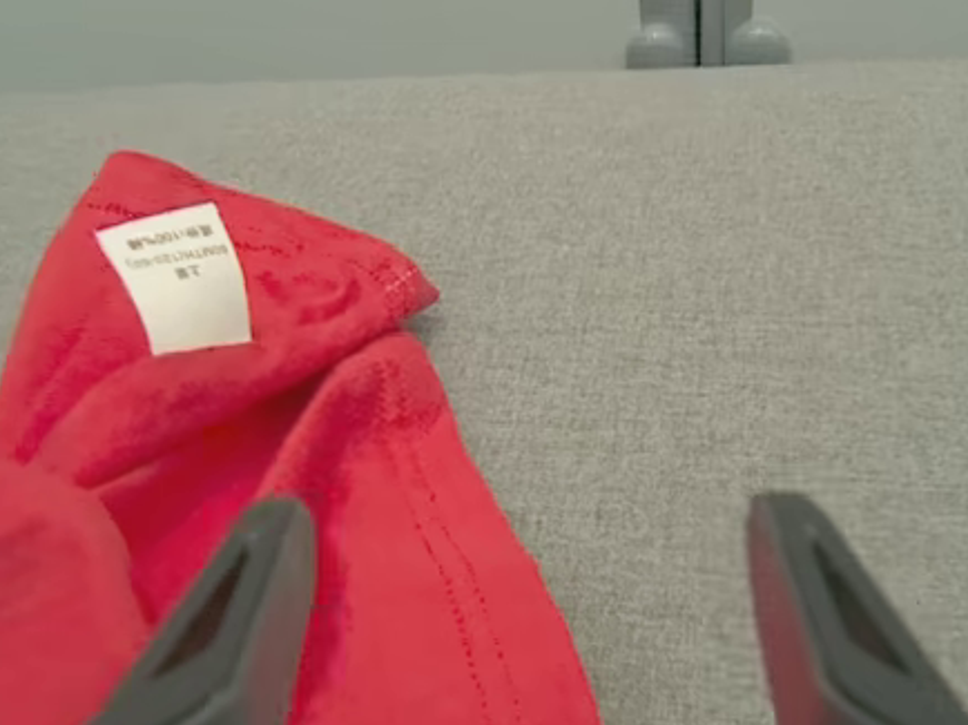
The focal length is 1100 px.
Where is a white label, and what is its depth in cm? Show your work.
Position in the image: (177, 262)
Opposite edges: (158, 214), (193, 348)
Apparent size = √((193 − 158)² + (348 − 214)²) = 138 px
Real size ≈ 2.9 cm
Distance = focal length × real size ÷ apparent size = 1100 × 2.9 ÷ 138 = 23.1 cm
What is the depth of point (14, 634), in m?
0.173
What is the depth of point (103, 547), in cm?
18.1
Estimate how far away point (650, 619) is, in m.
0.209
